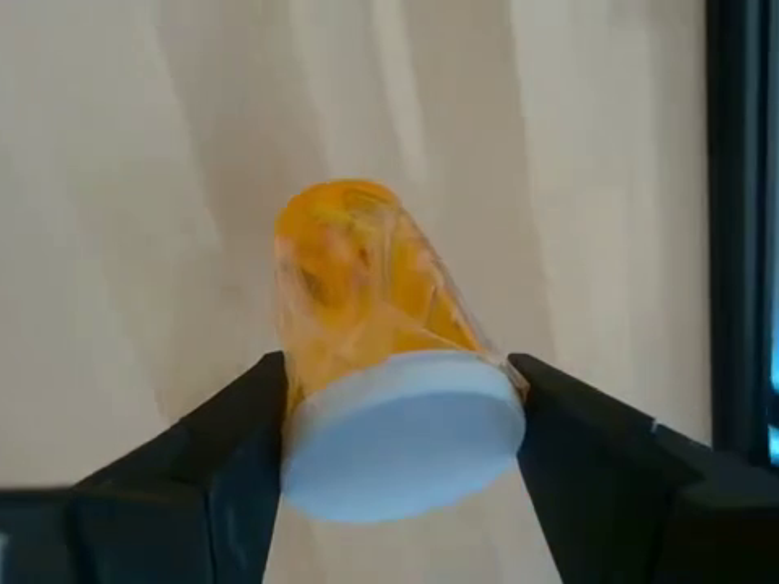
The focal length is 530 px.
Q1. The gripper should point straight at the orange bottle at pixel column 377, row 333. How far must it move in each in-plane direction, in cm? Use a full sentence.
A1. To face the orange bottle at pixel column 377, row 333 head-on, the hand should translate 0.6 cm left and 1.7 cm up.

